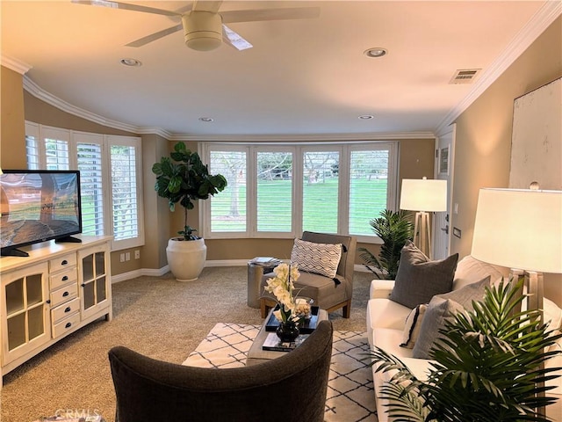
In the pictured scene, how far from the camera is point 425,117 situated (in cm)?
454

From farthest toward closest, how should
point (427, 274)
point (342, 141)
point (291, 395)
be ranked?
point (342, 141) → point (427, 274) → point (291, 395)

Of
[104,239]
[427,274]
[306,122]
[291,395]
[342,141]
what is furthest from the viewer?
[342,141]

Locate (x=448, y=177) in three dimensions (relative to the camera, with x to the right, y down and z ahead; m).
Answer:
(2.06, -0.42, 4.56)

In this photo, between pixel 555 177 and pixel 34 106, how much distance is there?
4431 millimetres

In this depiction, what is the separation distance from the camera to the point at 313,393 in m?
1.26

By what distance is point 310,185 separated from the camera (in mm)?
6254

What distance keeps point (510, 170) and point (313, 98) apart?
6.31 feet

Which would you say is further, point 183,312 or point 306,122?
point 306,122

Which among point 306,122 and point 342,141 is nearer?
point 306,122

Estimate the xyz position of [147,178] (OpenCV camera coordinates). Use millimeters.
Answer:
(-2028, -488, 5645)

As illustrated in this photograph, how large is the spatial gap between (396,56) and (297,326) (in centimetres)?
194

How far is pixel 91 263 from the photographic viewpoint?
3.58m

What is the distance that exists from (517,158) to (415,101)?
5.56 feet

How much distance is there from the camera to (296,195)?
6.30 m

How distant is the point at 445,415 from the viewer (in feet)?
4.16

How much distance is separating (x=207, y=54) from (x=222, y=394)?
2.20 metres

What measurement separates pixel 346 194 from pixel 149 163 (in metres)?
3.14

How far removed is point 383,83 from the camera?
3131 millimetres

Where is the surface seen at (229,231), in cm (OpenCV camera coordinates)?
(-88, 35, 633)

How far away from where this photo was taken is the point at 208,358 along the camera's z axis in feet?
10.0

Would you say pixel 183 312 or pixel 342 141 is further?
pixel 342 141

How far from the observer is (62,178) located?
3352 millimetres
